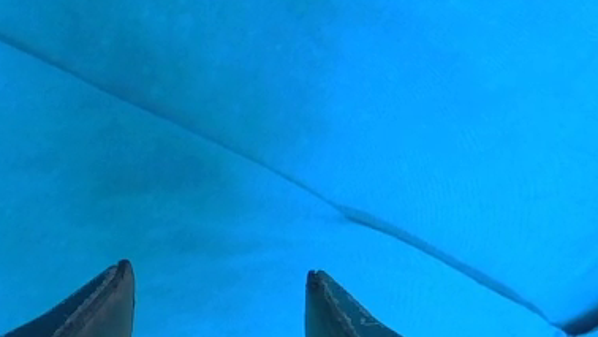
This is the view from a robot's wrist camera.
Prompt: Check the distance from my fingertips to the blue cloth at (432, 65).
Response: Distance is 12.2 cm.

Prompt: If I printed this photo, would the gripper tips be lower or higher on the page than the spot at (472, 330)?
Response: In the photo, the gripper tips appear higher than the spot at (472, 330).

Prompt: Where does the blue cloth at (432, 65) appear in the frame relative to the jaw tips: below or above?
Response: The blue cloth at (432, 65) appears above the jaw tips in the frame.

